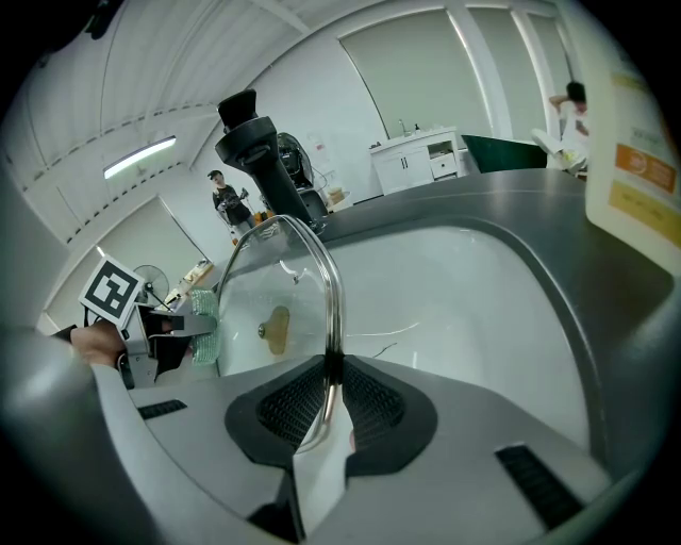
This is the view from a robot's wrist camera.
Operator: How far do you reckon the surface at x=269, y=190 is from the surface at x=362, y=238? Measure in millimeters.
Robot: Around 136 mm, point to point.
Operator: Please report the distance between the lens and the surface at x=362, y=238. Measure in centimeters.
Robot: Looks like 16.1 cm.
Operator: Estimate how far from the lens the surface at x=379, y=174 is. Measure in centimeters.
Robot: It's 174.0 cm away.
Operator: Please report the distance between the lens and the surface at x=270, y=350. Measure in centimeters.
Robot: The surface at x=270, y=350 sits about 31.9 cm away.
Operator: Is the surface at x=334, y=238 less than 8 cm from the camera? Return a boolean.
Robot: False
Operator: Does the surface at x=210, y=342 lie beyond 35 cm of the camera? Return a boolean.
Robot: False
